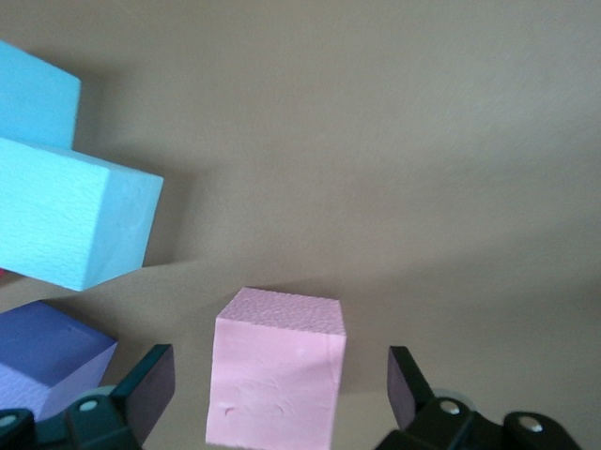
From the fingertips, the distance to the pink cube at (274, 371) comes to 7 mm.
